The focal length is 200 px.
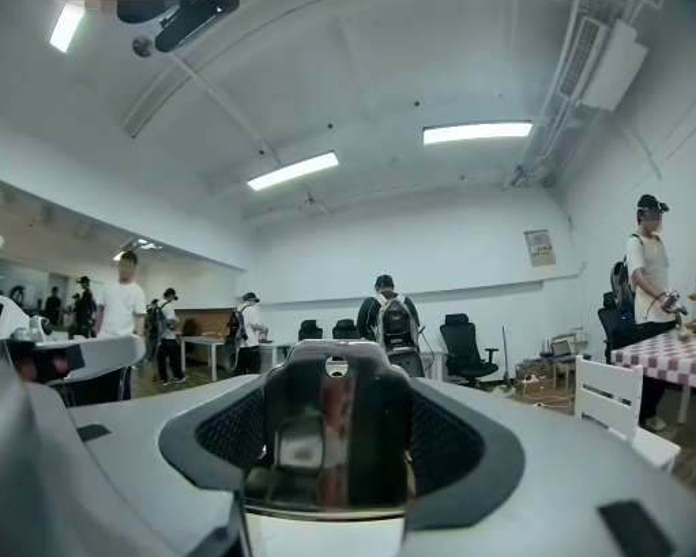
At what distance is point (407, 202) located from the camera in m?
3.09

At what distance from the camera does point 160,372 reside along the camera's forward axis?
2.43 metres

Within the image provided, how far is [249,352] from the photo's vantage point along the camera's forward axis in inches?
102.30

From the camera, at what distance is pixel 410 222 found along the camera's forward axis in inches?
119.39

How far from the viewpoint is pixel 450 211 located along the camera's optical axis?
2871 mm

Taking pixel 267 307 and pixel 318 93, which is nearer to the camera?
pixel 318 93

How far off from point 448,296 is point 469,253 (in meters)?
0.68

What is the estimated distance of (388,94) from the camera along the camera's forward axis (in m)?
1.71

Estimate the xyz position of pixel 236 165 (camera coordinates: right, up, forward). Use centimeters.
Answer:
(-163.2, 166.4, 253.0)

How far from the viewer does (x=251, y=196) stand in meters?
3.16

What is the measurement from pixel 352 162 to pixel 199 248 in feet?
8.48

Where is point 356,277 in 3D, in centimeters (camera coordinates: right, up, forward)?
(12.8, 1.9, 316.9)

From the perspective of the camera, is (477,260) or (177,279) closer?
(477,260)

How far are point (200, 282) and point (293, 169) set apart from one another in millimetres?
3705

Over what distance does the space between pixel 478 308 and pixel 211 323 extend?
4960mm

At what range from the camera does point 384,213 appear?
3181 mm

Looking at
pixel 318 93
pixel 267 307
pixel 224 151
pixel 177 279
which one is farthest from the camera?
pixel 177 279

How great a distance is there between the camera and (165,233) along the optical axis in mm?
2116

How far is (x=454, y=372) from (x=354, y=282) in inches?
72.75

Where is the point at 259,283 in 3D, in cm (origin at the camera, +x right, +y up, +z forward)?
(-164.9, -10.8, 361.9)

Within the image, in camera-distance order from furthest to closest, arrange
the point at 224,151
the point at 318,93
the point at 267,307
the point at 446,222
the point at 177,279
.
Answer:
the point at 177,279 > the point at 267,307 > the point at 446,222 > the point at 224,151 > the point at 318,93

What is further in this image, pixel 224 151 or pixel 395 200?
pixel 395 200

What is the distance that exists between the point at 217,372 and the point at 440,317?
404.1 cm
